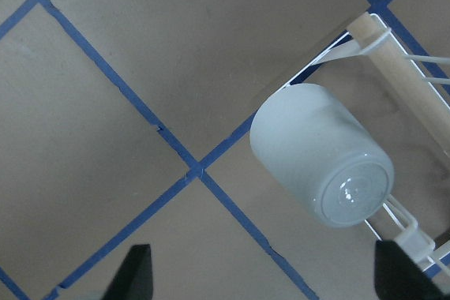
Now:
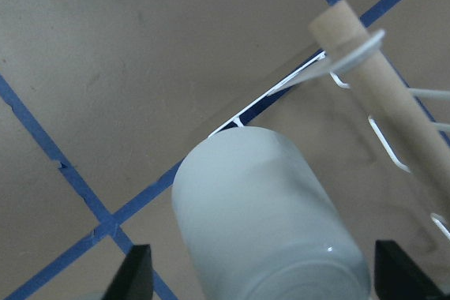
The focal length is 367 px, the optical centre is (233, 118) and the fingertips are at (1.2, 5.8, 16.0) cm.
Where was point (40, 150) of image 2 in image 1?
[143, 118]
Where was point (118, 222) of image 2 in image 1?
[204, 167]
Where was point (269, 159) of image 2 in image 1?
[321, 106]
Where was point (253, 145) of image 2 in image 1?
[308, 97]
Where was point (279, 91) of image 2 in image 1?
[320, 63]
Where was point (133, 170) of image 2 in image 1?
[211, 129]
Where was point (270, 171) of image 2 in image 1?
[323, 114]
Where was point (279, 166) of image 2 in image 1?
[329, 110]
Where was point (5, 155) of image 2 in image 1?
[118, 124]
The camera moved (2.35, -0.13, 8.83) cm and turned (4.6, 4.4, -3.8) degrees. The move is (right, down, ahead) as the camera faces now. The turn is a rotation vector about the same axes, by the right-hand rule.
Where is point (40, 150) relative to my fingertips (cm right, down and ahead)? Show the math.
Match in image 1: (143, 118)
Lens distortion: small
Without the rotation = (143, 118) rotated by (-4.6, -4.4, 3.8) degrees = (111, 141)
Shift in x = 111 - 40 = 71 px
Pixels from centre = 111 - 233 = -122 px
Depth = (focal length · move right - pixels from centre · move ahead) / shift = (367 · 2.35 - (-122) · 8.83) / 71 = (862.45 - (-1077.26)) / 71 = 1939.71 / 71 = 27.3 cm
Right of the camera = (x - centre x) · depth / focal length = (40 - 233) · 27.3 / 367 = -14.4 cm
Down from the camera = (y - centre y) · depth / focal length = (150 - 118) · 27.3 / 367 = 2.4 cm
From the fingertips = (right, down, depth) - fingertips = (-14.4, 2.4, 27.3) - (1.2, 5.8, 16.0) = (-15.6, -3.4, 11.3) cm
Between the fingers? no
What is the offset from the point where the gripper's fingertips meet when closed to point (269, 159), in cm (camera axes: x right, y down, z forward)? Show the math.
Match in image 1: (321, 106)
Lens distortion: small
Without the rotation = (321, 106) rotated by (-4.6, -4.4, 3.8) degrees = (291, 140)
Shift in x = 291 - 269 = 22 px
Pixels from centre = 291 - 233 = 58 px
Depth = (focal length · move right - pixels from centre · move ahead) / shift = (367 · 2.35 - 58 · 8.83) / 22 = (862.45 - 512.14) / 22 = 350.31 / 22 = 15.9 cm
Right of the camera = (x - centre x) · depth / focal length = (269 - 233) · 15.9 / 367 = 1.6 cm
Down from the camera = (y - centre y) · depth / focal length = (159 - 118) · 15.9 / 367 = 1.8 cm
From the fingertips = (right, down, depth) - fingertips = (1.6, 1.8, 15.9) - (1.2, 5.8, 16.0) = (0.4, -4.0, -0.1) cm
Between the fingers? no
